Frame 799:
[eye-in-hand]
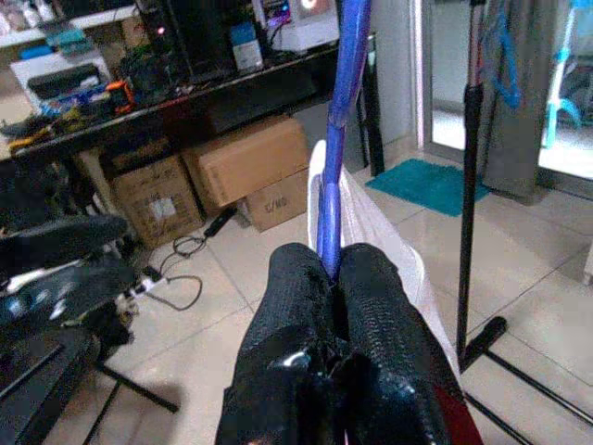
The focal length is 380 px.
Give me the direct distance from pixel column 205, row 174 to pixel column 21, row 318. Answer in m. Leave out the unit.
1.32
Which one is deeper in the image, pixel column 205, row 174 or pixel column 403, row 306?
pixel column 205, row 174
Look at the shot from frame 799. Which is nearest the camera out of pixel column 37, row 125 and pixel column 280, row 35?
pixel column 37, row 125
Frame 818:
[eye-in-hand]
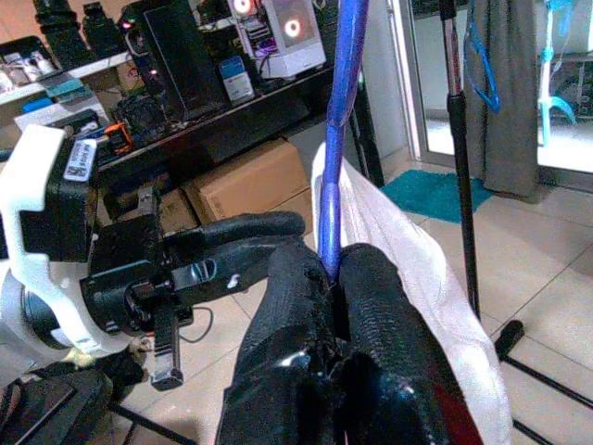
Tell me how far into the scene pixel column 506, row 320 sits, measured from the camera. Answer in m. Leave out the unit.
0.97
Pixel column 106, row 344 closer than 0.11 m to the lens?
No
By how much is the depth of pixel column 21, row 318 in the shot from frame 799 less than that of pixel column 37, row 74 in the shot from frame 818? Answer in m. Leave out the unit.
1.11
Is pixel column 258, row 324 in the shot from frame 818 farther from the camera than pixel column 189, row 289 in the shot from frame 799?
No
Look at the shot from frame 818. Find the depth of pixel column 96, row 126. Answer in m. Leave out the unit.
1.33
